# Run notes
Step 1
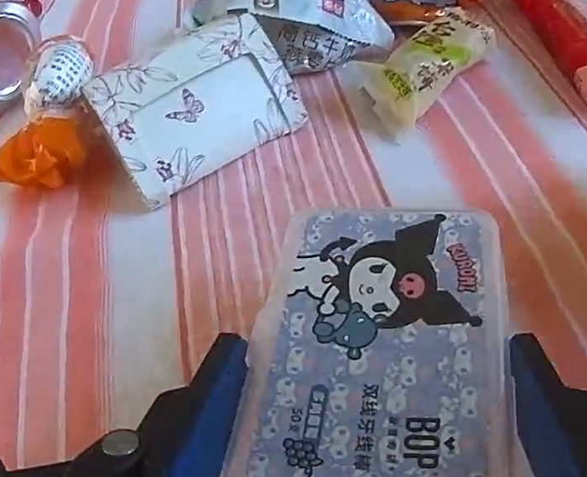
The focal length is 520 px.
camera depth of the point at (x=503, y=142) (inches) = 7.9
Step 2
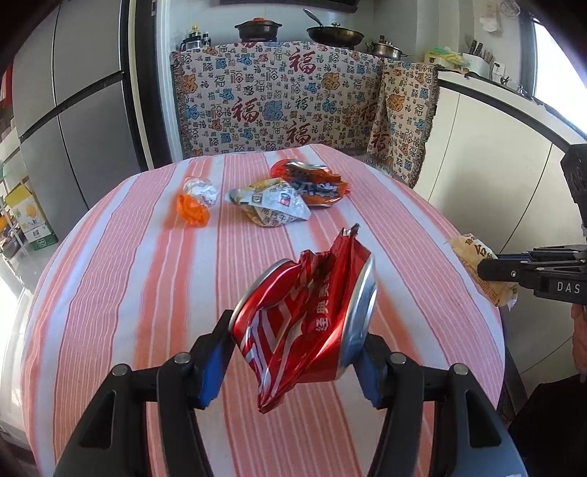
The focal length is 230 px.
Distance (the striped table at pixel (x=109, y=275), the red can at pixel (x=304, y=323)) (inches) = 9.6
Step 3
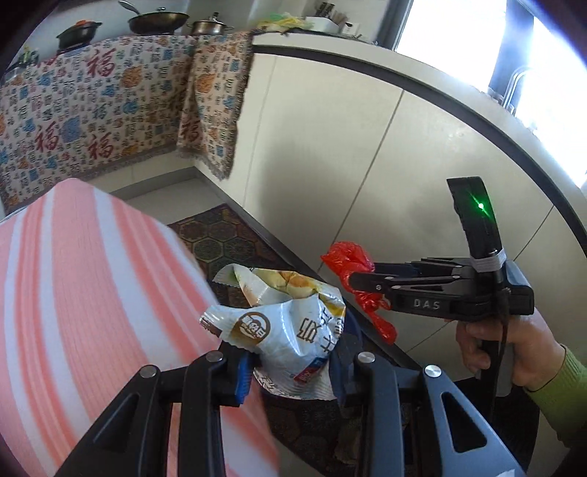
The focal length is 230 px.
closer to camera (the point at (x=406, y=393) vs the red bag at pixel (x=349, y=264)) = point at (x=406, y=393)
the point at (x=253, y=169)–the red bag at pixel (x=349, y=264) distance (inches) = 26.1
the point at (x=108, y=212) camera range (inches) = 9.4
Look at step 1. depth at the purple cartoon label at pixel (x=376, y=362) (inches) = 3.7
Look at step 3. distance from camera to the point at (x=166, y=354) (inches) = 6.2
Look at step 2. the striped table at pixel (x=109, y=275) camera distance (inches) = 7.8
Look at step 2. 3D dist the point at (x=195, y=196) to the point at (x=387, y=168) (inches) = 42.1
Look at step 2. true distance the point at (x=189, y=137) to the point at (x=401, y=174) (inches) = 39.5
